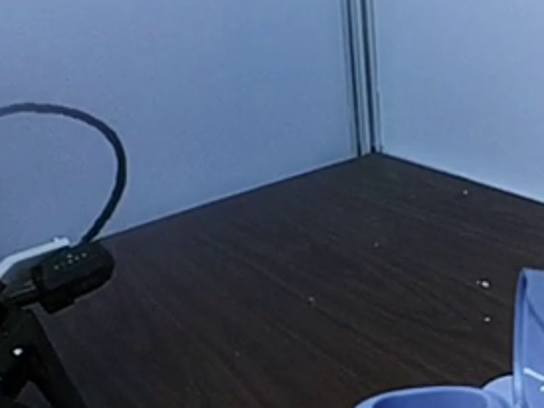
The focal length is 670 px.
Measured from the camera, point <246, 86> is 0.834 metres away.
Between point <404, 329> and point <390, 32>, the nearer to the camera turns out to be point <404, 329>.
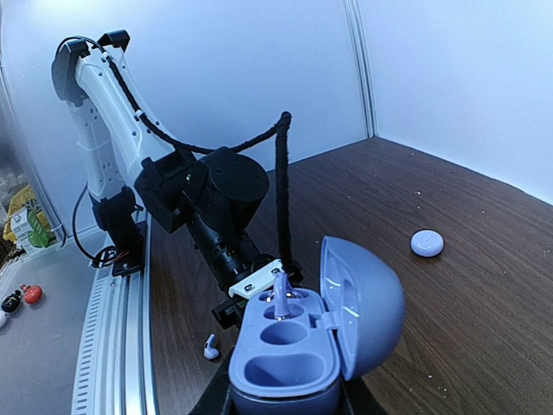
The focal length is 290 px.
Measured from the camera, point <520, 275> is 0.296 metres away.
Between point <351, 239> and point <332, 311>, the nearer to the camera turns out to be point <332, 311>.
